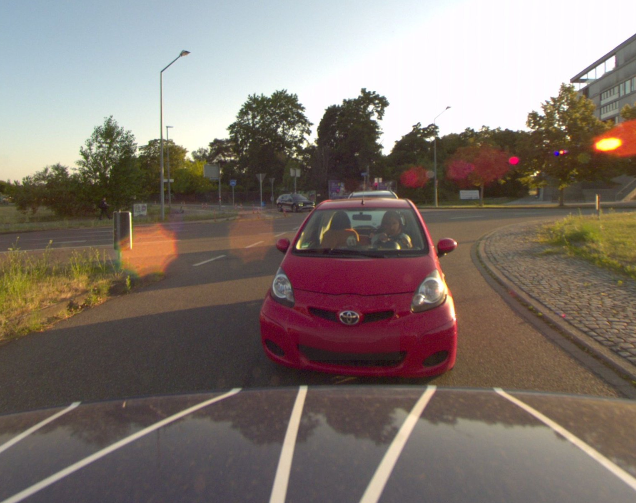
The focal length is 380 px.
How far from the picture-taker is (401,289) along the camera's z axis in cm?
317

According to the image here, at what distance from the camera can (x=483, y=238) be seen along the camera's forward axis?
42.7ft

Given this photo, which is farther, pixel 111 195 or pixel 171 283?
pixel 111 195

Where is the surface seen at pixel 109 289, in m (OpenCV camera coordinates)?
(-3.47, 0.61, 6.30)

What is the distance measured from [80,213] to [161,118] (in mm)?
11228

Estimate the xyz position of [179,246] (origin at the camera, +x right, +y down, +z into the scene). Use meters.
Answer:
(-4.71, -0.21, 12.76)

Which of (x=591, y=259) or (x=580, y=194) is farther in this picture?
(x=580, y=194)

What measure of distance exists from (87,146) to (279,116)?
3774 centimetres

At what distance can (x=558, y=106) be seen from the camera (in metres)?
39.3

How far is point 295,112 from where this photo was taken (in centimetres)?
6563

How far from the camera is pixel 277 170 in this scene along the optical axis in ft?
214

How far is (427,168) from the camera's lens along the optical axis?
57501 millimetres

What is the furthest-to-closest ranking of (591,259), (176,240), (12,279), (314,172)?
(314,172) → (176,240) → (591,259) → (12,279)

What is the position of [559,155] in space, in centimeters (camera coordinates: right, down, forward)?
(2430, -983, 3835)

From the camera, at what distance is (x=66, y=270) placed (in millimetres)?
6871

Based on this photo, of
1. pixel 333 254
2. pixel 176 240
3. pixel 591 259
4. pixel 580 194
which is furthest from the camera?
pixel 580 194

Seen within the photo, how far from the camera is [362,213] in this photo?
4477mm

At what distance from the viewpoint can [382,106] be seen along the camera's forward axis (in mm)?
48074

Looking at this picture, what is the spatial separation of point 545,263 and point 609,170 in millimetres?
39443

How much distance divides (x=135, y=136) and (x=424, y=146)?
5469cm

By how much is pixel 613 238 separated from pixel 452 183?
6202cm

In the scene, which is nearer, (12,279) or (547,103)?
(12,279)

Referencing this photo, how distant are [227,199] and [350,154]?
90.3ft
